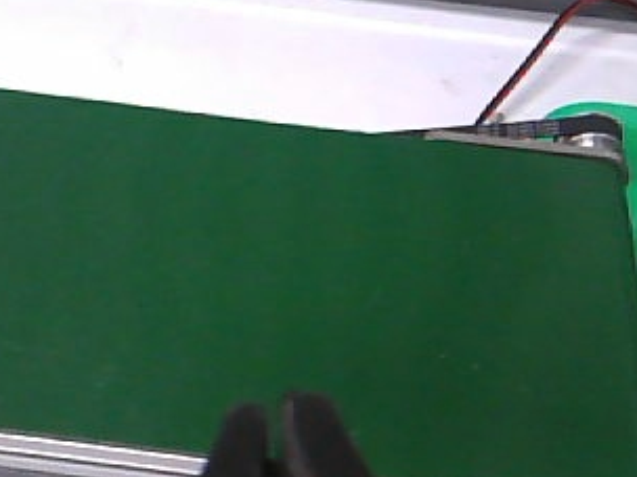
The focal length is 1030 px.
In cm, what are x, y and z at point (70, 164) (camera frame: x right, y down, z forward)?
(-9.2, -2.7, 37.6)

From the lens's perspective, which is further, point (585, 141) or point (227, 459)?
point (585, 141)

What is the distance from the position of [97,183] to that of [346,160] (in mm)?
94

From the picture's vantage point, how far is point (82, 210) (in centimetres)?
36.4

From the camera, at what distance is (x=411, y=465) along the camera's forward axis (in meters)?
0.313

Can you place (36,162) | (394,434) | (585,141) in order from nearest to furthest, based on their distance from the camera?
(394,434), (36,162), (585,141)

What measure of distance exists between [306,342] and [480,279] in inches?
2.64

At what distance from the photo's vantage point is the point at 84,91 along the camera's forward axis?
1.640 feet

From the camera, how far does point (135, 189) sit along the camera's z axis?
373 mm

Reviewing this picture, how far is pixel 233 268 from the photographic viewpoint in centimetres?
35.4

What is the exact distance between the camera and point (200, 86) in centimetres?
51.0

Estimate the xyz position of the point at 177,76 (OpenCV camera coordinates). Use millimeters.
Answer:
(-71, -82, 513)

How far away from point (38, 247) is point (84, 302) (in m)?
0.028

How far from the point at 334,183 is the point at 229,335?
3.09 inches

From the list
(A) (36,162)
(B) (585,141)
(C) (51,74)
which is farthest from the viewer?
(C) (51,74)

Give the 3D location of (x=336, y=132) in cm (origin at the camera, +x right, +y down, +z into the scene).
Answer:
(0.7, -4.1, 40.0)

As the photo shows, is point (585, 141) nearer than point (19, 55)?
Yes

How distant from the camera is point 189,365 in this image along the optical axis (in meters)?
0.328

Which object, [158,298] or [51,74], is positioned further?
[51,74]

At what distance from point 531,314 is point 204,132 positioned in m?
0.139

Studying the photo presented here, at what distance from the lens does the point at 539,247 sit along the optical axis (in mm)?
373

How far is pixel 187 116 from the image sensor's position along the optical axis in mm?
398

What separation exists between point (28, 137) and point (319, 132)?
4.37 inches
